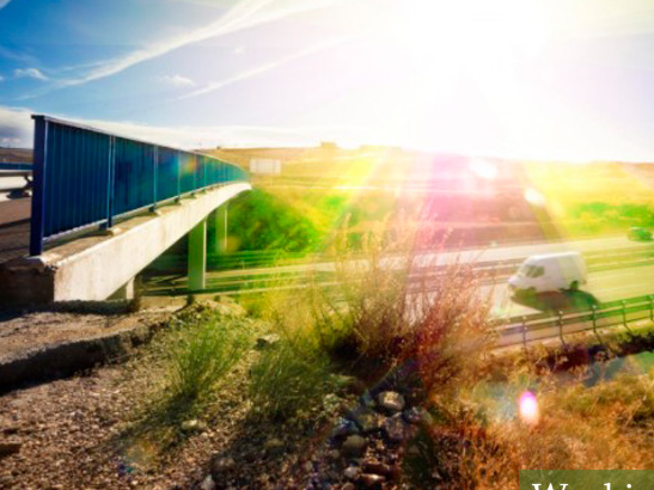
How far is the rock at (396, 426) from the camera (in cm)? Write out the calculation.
Opposite edges: (396, 413), (396, 442)
True size: about 21.9 cm
Size in pixels = 442 - 413 = 29 px
Focal length: about 460 px
Distance from the camera = focal length * true size / size in pixels = 460 * 21.9 / 29 = 347.4 cm
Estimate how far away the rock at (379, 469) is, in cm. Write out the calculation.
Opposite edges: (361, 465), (394, 473)
True size: about 23.3 cm
Size in pixels = sqrt((394 - 361)^2 + (473 - 465)^2) = 34 px
Distance from the camera = focal length * true size / size in pixels = 460 * 23.3 / 34 = 315.2 cm
